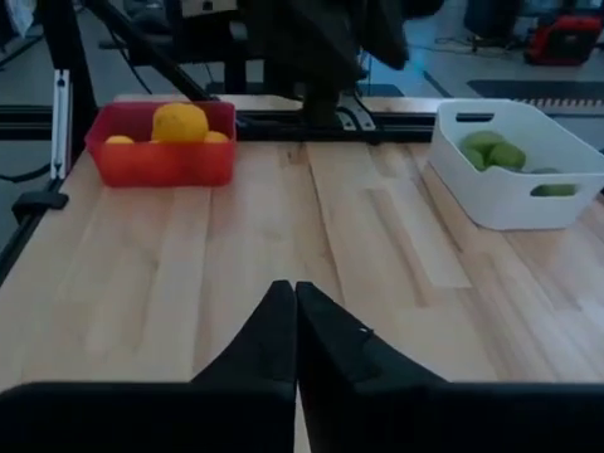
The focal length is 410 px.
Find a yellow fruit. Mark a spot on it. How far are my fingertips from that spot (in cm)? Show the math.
Where the fingertips would meet: pixel (297, 299), depth ≈ 10.9 cm
Yellow fruit: pixel (179, 120), depth ≈ 48.9 cm
Forward = object depth - fingertip depth = 48.9 - 10.9 = 38.0 cm
Right of the fingertips ≈ -10.4 cm
Down from the fingertips ≈ -14.9 cm
Total distance = √(forward² + right² + down²) = √(38.0² + (-10.4)² + (-14.9)²) = 42.1 cm
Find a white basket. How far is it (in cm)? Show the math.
Location: (492, 190)
Opposite edges: (436, 117), (578, 215)
Span in pixels = √((578 - 436)² + (215 - 117)²) = 173 px
Real span ≈ 21.0 cm
Distance = focal length · real span / span in pixels = 410 · 21.0 / 173 = 49.8 cm
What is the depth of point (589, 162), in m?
0.470
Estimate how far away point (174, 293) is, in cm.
39.4
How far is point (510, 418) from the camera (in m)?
0.036
